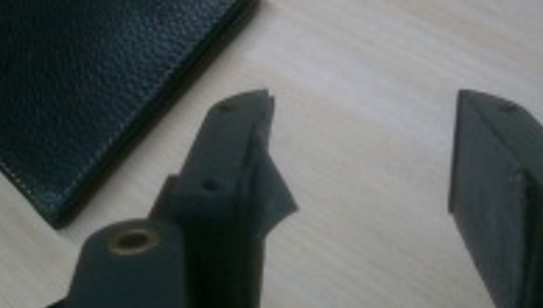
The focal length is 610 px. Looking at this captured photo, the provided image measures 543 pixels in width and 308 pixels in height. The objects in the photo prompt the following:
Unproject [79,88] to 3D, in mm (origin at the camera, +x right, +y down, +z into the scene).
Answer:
(-62, -22, 201)

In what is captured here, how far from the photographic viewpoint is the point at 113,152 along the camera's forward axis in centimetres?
19.2

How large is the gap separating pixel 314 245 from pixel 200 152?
85 mm

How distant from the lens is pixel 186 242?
0.247 feet

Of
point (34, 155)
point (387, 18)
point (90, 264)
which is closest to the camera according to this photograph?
point (90, 264)

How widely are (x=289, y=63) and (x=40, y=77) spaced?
87 mm

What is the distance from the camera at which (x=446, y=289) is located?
148 mm

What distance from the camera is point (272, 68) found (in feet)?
0.617

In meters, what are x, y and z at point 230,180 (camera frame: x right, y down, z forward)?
(-0.005, 0.003, 0.078)

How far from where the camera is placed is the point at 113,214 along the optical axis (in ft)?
0.631

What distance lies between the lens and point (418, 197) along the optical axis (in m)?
0.158

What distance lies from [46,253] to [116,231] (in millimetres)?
135

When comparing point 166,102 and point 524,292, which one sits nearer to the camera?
point 524,292

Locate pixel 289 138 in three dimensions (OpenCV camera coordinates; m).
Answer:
(0.005, -0.005, 0.178)

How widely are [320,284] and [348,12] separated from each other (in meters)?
0.082

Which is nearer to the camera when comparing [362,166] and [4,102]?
[362,166]

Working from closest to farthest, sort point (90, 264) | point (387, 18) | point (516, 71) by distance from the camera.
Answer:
point (90, 264) → point (516, 71) → point (387, 18)

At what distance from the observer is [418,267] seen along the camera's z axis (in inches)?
5.99

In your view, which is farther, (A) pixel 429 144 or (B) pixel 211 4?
(B) pixel 211 4

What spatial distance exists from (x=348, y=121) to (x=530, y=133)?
3.51 inches

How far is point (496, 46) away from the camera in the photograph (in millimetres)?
163

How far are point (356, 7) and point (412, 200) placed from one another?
2.52 inches

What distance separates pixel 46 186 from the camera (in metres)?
0.194
